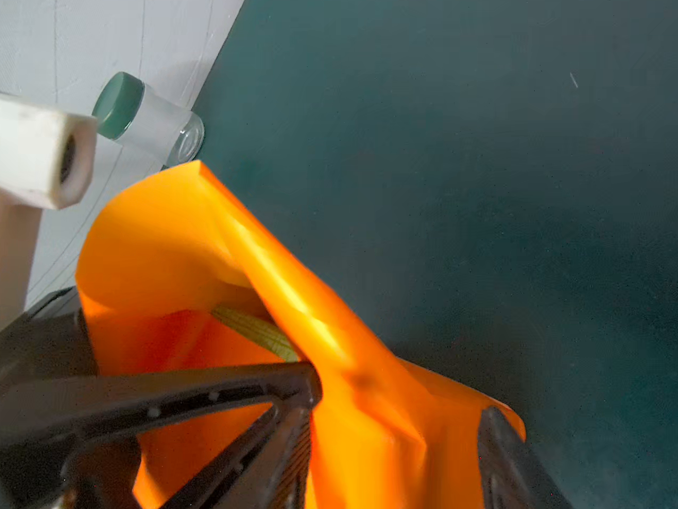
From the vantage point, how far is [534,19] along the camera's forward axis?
25.3 centimetres

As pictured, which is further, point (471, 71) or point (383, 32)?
point (383, 32)

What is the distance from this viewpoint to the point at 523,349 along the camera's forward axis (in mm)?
208

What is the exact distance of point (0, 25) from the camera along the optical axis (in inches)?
19.28

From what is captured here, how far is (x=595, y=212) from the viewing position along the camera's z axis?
197 millimetres

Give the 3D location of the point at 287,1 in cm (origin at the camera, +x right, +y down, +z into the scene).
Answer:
(-7.6, -35.8, 52.6)

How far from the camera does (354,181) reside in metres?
0.334

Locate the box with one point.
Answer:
(257,331)

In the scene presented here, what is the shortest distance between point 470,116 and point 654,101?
4.76 inches

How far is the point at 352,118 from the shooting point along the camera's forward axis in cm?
36.0

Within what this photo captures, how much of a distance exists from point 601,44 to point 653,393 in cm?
21.2

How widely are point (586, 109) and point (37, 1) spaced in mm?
660

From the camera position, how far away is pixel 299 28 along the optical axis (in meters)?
0.479

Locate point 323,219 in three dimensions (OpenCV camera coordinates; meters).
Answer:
(-0.013, -0.033, 0.349)

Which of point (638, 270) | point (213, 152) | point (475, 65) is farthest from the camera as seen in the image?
point (213, 152)

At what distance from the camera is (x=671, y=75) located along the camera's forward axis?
18.5 centimetres

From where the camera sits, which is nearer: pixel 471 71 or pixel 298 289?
pixel 298 289

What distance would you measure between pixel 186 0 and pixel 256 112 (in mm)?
269
